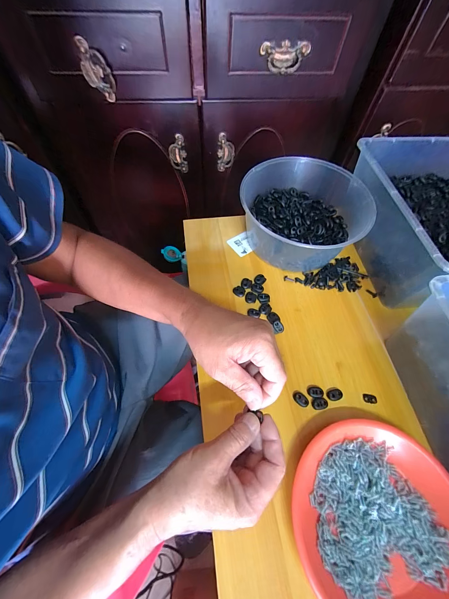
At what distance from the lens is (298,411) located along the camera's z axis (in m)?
0.341

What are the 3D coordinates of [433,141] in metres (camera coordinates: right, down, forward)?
(0.387, -0.291, 0.453)

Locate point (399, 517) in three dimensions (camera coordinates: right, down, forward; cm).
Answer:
(19.9, 24.7, 27.8)

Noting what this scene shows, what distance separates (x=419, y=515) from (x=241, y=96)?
0.717 meters

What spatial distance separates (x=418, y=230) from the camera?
0.328 metres

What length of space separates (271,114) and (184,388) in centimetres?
62.6

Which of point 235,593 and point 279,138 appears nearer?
point 235,593

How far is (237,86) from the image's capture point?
479mm

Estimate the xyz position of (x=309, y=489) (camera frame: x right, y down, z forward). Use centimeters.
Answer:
(10.0, 22.4, 28.8)

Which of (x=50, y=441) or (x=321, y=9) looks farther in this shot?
(x=321, y=9)

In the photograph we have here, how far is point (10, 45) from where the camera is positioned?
1.299 feet

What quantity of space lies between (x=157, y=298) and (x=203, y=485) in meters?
0.182

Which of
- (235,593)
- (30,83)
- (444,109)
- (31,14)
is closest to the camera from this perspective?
(235,593)

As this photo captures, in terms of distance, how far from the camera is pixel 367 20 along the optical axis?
16.74 inches

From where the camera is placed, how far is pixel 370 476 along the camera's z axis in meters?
0.295

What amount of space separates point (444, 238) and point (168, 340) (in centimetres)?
51.3

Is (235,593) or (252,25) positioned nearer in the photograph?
(235,593)

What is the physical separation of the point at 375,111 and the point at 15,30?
0.657 m

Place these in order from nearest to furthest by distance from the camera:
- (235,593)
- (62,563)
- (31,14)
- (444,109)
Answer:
(62,563) → (235,593) → (31,14) → (444,109)

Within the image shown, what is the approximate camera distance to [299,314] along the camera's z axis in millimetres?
417

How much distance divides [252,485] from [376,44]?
2.386 feet

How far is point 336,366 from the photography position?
375mm

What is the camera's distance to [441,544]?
268 millimetres
